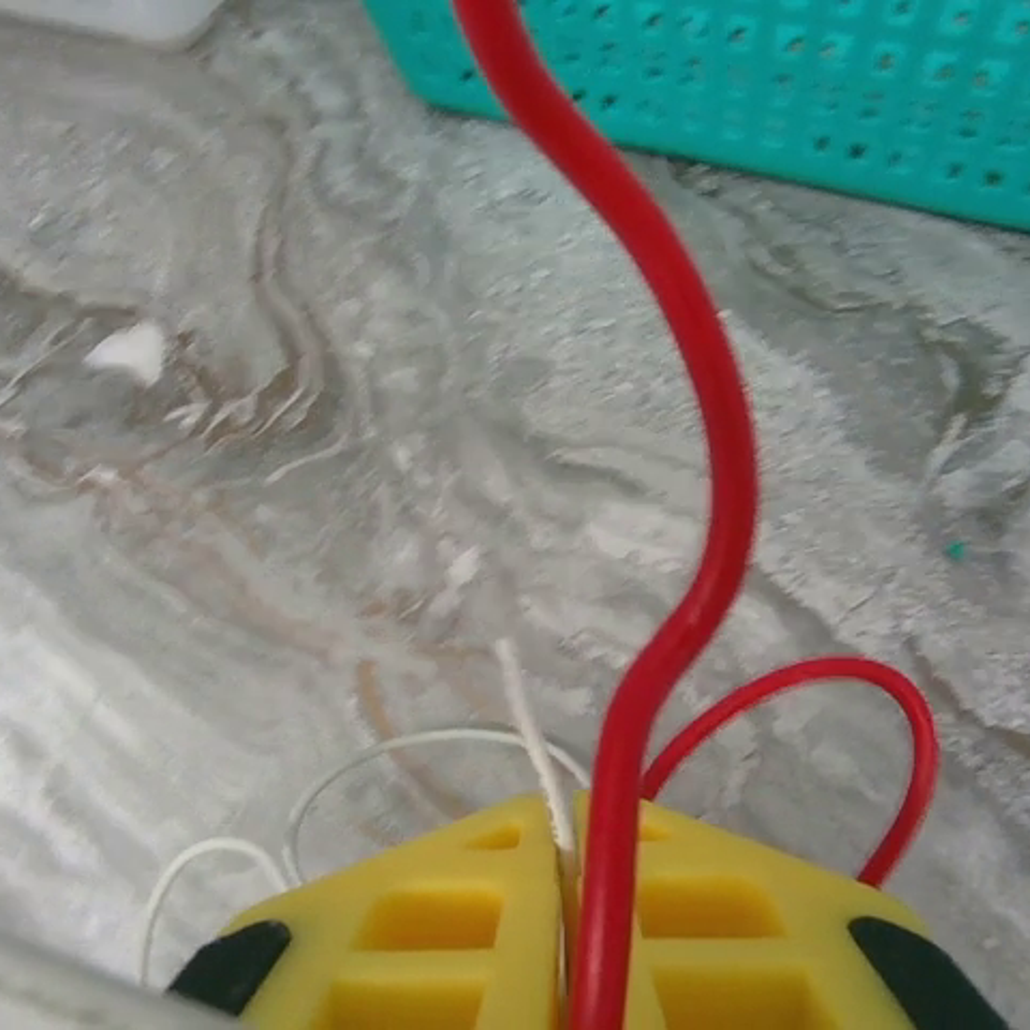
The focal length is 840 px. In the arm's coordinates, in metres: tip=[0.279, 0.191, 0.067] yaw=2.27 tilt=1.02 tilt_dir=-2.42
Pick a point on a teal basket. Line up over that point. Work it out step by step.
Teal basket: at (1001, 112)
Going straight down, the gripper lands at: (584, 905)
Error right in the image ≈ 0.096 m
Error up in the image ≈ 0.147 m
Image right, in the arm's axes = (cos(yaw), sin(yaw)) = (cos(2.27), sin(2.27)) = (-0.644, 0.765)
Image up, in the arm's axes = (-sin(yaw), cos(yaw)) = (-0.765, -0.644)
Move = error right * image right + error up * image up = 0.096 * (-0.644, 0.765) + 0.147 * (-0.765, -0.644) = (-0.174, -0.021) m
Goal = tip + move = (0.279, 0.191) + (-0.174, -0.021) = (0.105, 0.170) m
Distance to move = sqrt((-0.174)^2 + (-0.021)^2) = 0.175 m
Lined up before moving (within 0.02 m)? 0.175 >= 0.02, so no
